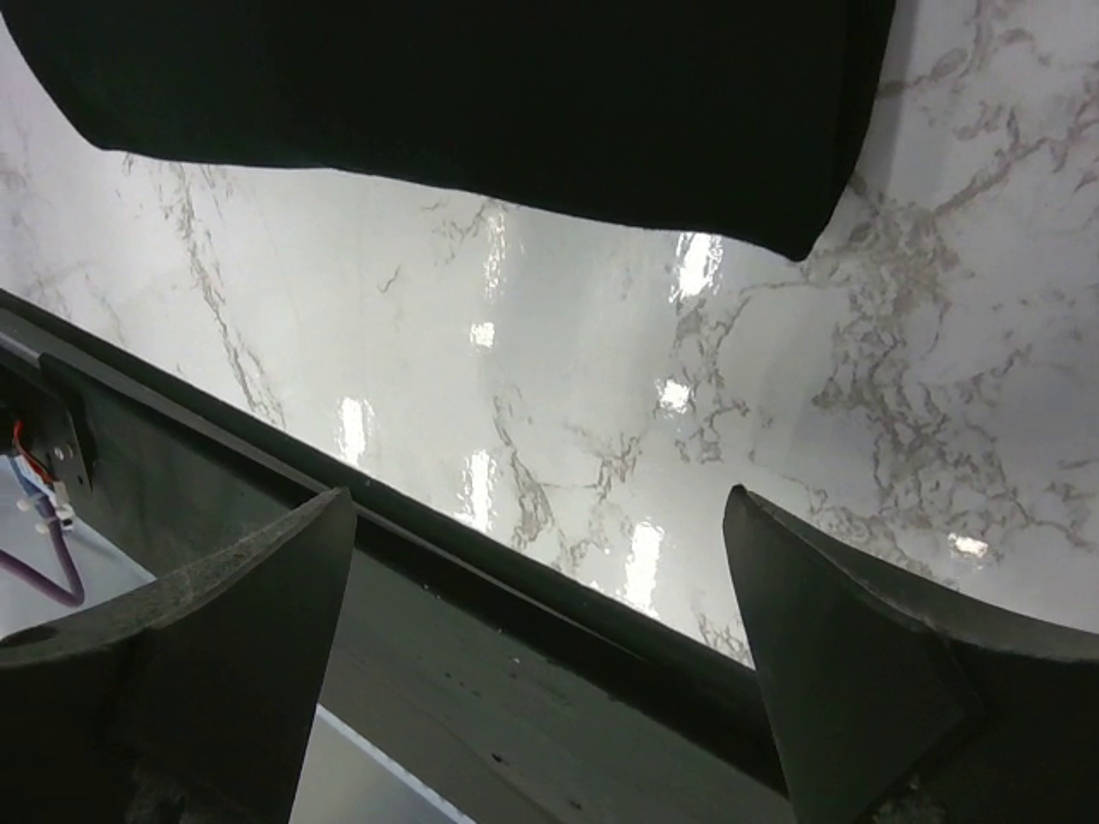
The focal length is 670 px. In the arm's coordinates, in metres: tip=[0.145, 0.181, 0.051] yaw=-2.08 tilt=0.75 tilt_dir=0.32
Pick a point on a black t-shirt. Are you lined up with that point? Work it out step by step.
Black t-shirt: at (481, 86)
Going straight down, the gripper lands at: (627, 441)
Gap right in the picture ≈ -0.035 m
Gap up in the picture ≈ 0.087 m
Picture right, in the arm's axes = (cos(yaw), sin(yaw)) = (cos(-2.08), sin(-2.08)) = (-0.487, -0.873)
Picture up, in the arm's axes = (-sin(yaw), cos(yaw)) = (0.873, -0.487)
Move = gap right × picture right + gap up × picture up = -0.035 × (-0.487, -0.873) + 0.087 × (0.873, -0.487) = (0.093, -0.012) m
Goal = tip + move = (0.145, 0.181) + (0.093, -0.012) = (0.238, 0.169) m
Distance to move = √(0.093² + (-0.012)²) = 0.094 m
Lined up (within 0.02 m)? 0.094 ≥ 0.02, so no
